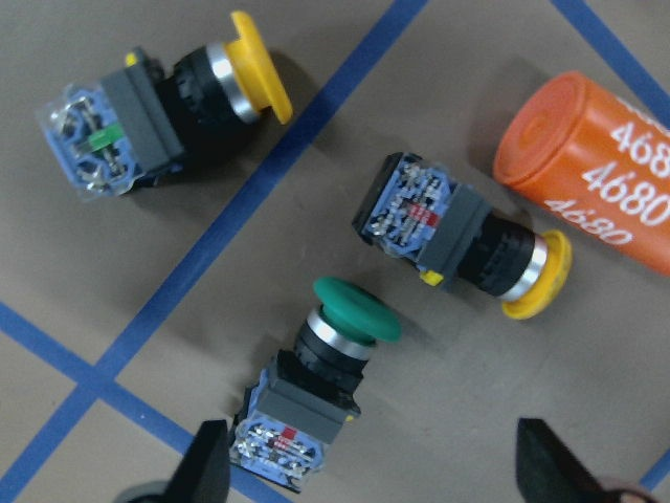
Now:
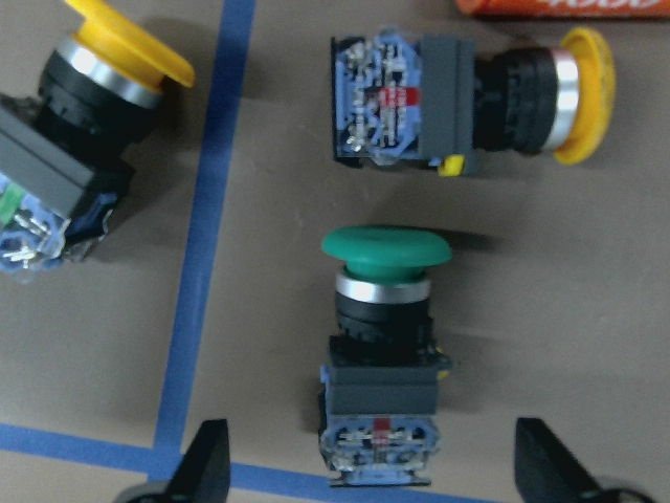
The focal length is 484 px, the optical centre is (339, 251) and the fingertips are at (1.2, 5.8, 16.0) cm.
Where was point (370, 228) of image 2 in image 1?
[351, 288]
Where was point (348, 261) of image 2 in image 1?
[326, 306]
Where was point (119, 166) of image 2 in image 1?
[198, 150]
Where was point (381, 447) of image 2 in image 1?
[279, 450]
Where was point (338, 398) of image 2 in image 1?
[268, 401]
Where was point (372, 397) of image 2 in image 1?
[291, 411]
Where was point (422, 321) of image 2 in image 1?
[356, 375]
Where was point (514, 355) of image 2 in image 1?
[402, 427]
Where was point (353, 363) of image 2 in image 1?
[291, 380]
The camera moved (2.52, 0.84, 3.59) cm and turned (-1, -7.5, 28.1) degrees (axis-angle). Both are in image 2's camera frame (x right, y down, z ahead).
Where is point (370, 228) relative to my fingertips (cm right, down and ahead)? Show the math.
Match in image 1: (351, 288)
Lens distortion: small
Without the rotation = (351, 288) rotated by (1, 7.5, -28.1) degrees = (427, 255)
Parallax in x = 427 - 370 = 57 px
Pixels from centre = 427 - 339 = 88 px
Depth = (focal length * move right - pixels from centre * move ahead) / parallax = (484 * 2.52 - 88 * 3.59) / 57 = (1219.68 - 315.92) / 57 = 903.76 / 57 = 15.9 cm
Right of the camera = (x - centre x) * depth / focal length = (370 - 339) * 15.9 / 484 = 1.0 cm
Down from the camera = (y - centre y) * depth / focal length = (228 - 251) * 15.9 / 484 = -0.8 cm
Offset = (right, down, depth) - fingertips = (1.0, -0.8, 15.9) - (1.2, 5.8, 16.0) = (-0.2, -6.6, -0.1) cm
If I closed now, would that point be between the fingertips? no
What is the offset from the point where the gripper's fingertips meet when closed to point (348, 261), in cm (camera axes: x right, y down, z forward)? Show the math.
Match in image 1: (326, 306)
Lens distortion: small
Without the rotation = (326, 306) rotated by (1, 7.5, -28.1) degrees = (413, 283)
Parallax in x = 413 - 348 = 65 px
Pixels from centre = 413 - 339 = 74 px
Depth = (focal length * move right - pixels from centre * move ahead) / parallax = (484 * 2.52 - 74 * 3.59) / 65 = (1219.68 - 265.66) / 65 = 954.02 / 65 = 14.7 cm
Right of the camera = (x - centre x) * depth / focal length = (348 - 339) * 14.7 / 484 = 0.3 cm
Down from the camera = (y - centre y) * depth / focal length = (261 - 251) * 14.7 / 484 = 0.3 cm
Offset = (right, down, depth) - fingertips = (0.3, 0.3, 14.7) - (1.2, 5.8, 16.0) = (-0.9, -5.5, -1.3) cm
If I closed now, would that point be between the fingertips? no
